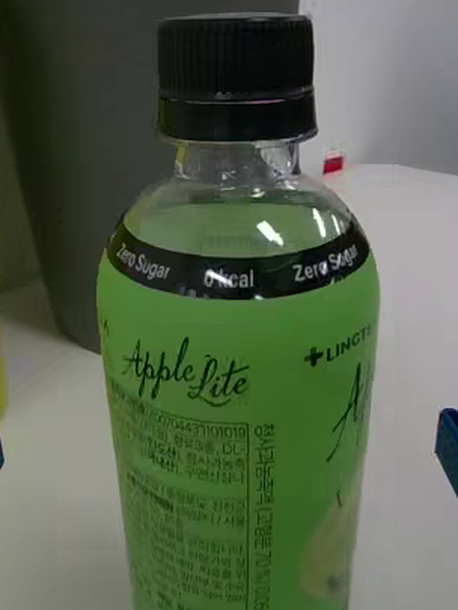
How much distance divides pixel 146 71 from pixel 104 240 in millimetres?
101

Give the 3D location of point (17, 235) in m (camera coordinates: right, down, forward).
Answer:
(-0.172, -0.057, 0.476)

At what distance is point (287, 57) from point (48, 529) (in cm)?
23.2

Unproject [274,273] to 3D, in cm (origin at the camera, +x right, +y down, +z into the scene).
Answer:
(0.8, -0.6, 10.6)

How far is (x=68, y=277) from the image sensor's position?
37.2 cm

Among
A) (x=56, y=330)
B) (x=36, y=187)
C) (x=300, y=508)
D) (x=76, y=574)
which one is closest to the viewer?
(x=300, y=508)

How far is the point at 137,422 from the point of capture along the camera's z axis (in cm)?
12.4

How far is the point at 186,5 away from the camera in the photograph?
0.907ft

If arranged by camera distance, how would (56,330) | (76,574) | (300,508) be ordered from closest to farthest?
(300,508) < (76,574) < (56,330)

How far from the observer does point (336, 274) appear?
0.111 meters

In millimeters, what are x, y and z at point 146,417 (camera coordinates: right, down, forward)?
(-17, 23, 121)

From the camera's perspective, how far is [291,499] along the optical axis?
126mm

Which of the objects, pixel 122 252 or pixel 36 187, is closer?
pixel 122 252

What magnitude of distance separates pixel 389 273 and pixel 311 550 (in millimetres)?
384

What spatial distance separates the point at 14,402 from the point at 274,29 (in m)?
0.297

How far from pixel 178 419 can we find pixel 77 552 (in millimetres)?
167

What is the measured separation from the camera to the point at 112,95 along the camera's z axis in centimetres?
29.1

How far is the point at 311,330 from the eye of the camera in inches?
4.28

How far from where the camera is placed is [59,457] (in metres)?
0.303

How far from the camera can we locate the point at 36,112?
31.0cm

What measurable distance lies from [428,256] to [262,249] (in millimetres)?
448

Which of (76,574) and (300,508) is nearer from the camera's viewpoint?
(300,508)
